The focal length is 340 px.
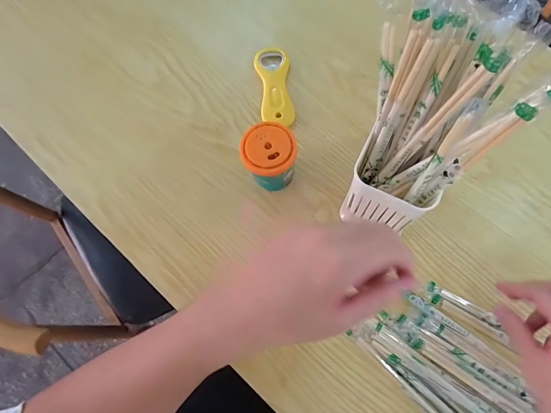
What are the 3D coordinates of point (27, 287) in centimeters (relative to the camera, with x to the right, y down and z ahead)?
(-78.4, 25.8, 117.3)

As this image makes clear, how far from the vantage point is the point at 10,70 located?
50.8 cm

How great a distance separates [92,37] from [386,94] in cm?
48.0

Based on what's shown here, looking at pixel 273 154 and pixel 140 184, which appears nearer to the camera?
pixel 273 154

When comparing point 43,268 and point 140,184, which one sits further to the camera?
point 43,268

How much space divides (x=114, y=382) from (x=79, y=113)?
1.155 ft

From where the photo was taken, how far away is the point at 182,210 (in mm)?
424

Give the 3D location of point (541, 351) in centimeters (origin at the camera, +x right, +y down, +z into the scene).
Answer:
(21.6, 11.8, 25.4)

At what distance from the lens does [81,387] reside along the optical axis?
0.289 meters

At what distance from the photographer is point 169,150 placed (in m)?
0.440

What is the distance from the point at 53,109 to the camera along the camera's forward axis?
489 mm

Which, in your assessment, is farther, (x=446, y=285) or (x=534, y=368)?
(x=446, y=285)

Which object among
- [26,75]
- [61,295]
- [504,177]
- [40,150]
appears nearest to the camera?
[504,177]

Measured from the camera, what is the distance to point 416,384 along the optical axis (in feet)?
1.073

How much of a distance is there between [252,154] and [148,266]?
18.2 centimetres

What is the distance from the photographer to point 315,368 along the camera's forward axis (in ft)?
1.166

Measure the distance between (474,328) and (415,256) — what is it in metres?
0.097

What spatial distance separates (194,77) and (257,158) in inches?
7.50

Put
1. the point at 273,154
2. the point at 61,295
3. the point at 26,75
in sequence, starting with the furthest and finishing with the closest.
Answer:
the point at 61,295
the point at 26,75
the point at 273,154

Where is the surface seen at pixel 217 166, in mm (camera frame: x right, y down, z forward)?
(-71, -50, 435)

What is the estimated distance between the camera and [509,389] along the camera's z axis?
31.3cm

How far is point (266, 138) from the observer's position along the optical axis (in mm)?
363

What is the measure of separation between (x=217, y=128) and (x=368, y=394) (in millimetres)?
357
